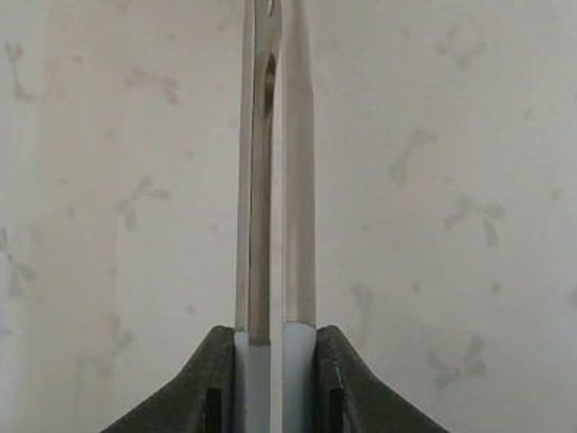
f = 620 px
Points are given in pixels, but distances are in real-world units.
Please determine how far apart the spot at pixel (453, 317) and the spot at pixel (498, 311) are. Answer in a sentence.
The distance separating the spot at pixel (453, 317) and the spot at pixel (498, 311) is roughly 1.4 centimetres.

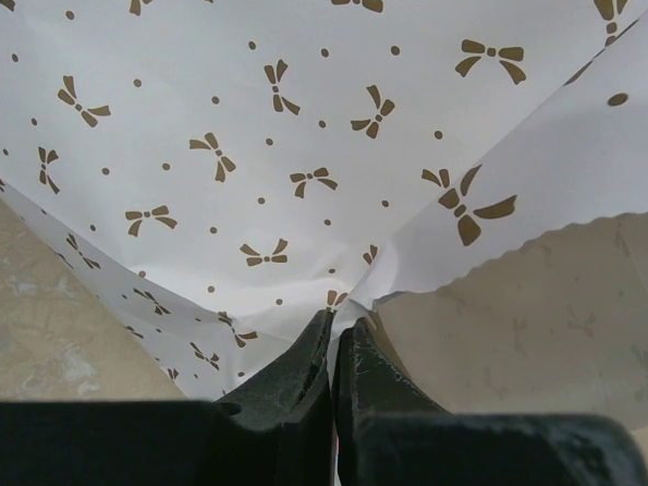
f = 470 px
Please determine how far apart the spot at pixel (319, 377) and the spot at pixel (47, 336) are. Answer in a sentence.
The distance separating the spot at pixel (319, 377) and the spot at pixel (47, 336) is roughly 27.6 centimetres.

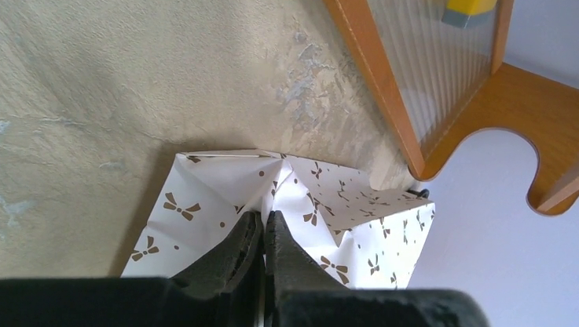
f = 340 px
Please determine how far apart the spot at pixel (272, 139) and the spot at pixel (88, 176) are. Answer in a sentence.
The distance separating the spot at pixel (272, 139) and the spot at pixel (88, 176) is roughly 11.1 centimetres.

